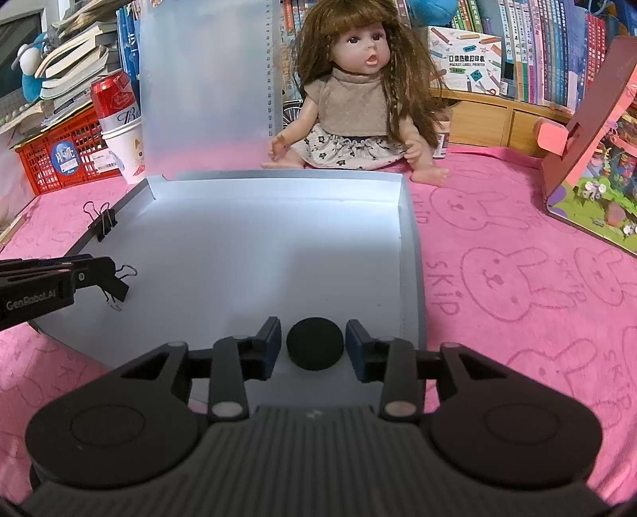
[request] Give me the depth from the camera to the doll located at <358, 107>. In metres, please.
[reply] 0.316m
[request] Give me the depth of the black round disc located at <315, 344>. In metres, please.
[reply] 0.166m
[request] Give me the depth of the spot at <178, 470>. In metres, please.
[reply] 0.036m
